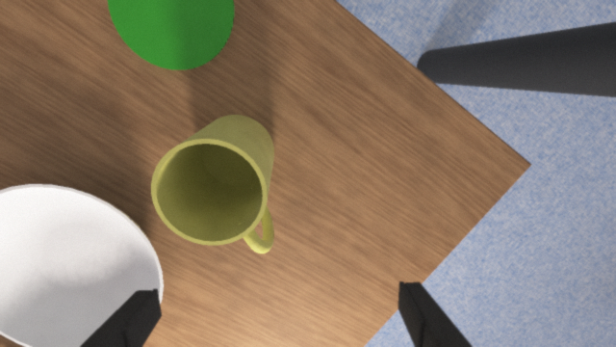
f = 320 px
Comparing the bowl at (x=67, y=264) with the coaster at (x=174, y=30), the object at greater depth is the bowl.
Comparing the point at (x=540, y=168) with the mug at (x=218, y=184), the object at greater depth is the point at (x=540, y=168).
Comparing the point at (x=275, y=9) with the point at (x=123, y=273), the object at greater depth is the point at (x=123, y=273).
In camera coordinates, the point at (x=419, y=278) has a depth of 367 mm.
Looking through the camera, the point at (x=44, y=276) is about 333 mm away.
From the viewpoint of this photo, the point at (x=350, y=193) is 330 mm away.
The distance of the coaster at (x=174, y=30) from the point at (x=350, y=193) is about 219 mm.
